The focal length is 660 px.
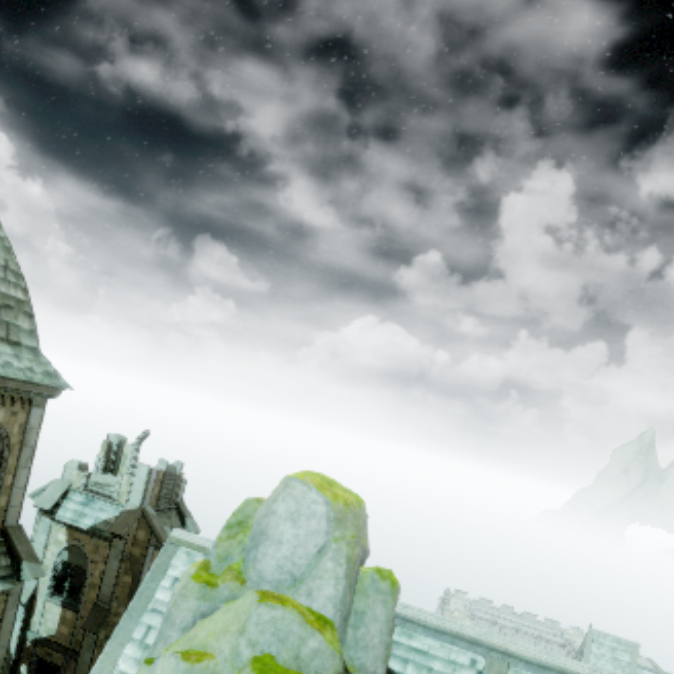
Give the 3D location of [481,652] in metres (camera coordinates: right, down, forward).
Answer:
(4.74, 10.49, 21.40)

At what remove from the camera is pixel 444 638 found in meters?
21.7

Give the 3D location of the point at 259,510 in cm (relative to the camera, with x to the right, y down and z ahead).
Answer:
(-174, 395, 1432)

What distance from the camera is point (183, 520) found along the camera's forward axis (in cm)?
3301

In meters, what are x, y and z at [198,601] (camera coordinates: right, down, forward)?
(-2.90, 5.60, 12.91)

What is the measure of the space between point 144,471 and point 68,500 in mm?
4271

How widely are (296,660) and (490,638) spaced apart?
13418 mm

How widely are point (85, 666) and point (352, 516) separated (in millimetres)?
21142

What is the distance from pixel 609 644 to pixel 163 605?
7404 cm

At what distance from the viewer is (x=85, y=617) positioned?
27.9 m

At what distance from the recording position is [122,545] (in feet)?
92.8

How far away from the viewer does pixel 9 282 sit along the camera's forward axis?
19.3 m

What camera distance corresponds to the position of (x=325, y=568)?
13034 millimetres

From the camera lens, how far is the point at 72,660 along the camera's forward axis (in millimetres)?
27581

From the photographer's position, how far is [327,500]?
1360cm

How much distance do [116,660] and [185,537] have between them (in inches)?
211

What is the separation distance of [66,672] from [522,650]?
811 inches

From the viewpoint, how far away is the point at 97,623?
2723 centimetres
